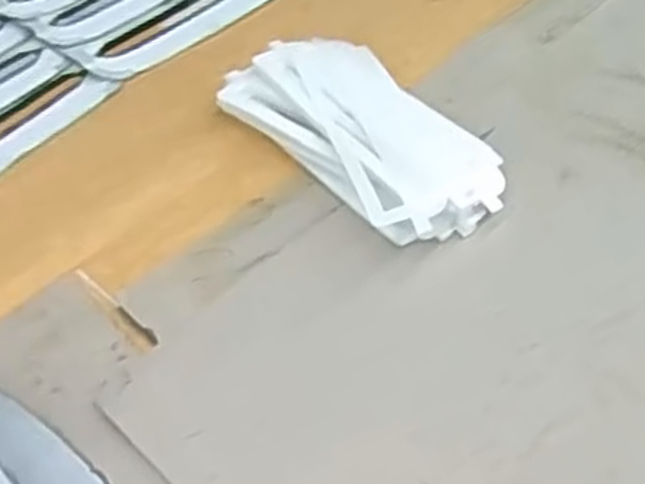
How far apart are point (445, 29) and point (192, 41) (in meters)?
0.175

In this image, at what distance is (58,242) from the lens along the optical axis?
53.7cm

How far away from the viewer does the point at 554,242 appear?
483mm

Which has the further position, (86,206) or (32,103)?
(32,103)

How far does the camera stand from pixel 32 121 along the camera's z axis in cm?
60.5

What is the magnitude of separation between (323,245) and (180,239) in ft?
0.280

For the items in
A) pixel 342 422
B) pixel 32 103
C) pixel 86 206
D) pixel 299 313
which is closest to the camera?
pixel 342 422

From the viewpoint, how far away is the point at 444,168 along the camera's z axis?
497mm

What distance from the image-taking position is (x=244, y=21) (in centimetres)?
65.4

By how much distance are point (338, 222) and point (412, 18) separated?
0.642 ft

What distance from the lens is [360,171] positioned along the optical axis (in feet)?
1.639

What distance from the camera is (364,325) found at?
463mm

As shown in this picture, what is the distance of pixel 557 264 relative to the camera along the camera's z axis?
47.1 centimetres

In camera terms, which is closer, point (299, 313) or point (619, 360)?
point (619, 360)

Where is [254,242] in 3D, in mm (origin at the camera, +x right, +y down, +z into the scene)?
(-38, 0, 521)

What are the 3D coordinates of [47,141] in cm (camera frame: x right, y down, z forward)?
(-17.4, -6.4, 59.2)

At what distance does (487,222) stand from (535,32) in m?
0.171

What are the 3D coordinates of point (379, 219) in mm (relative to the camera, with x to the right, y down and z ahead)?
(30, -12, 485)

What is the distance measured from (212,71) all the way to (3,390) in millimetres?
253

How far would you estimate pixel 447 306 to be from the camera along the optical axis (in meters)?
0.464

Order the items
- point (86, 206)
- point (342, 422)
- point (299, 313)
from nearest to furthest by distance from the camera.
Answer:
point (342, 422)
point (299, 313)
point (86, 206)

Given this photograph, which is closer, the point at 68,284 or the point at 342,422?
the point at 342,422

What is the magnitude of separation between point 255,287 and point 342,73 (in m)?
0.151
